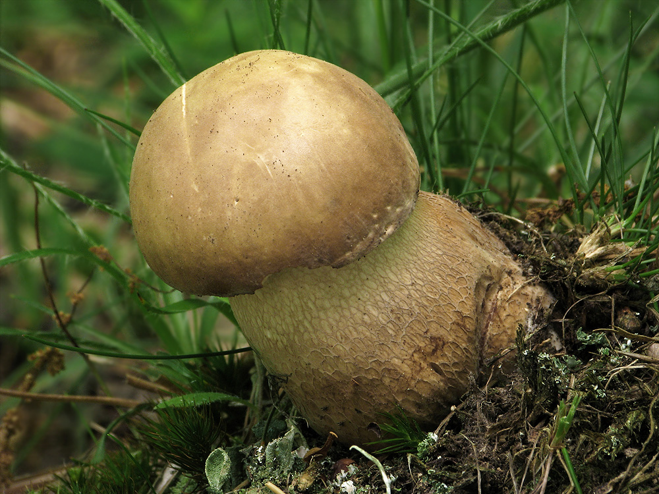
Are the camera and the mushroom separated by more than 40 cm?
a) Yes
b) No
b

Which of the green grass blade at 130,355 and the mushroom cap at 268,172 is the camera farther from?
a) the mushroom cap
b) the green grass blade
b

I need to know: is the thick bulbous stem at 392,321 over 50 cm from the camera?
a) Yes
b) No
b

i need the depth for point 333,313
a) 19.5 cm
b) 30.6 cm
a

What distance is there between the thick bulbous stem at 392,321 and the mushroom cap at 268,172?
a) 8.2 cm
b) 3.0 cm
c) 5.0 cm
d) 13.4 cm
c

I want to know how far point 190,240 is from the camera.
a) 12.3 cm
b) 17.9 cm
b

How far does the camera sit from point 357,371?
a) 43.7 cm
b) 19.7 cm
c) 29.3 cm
b

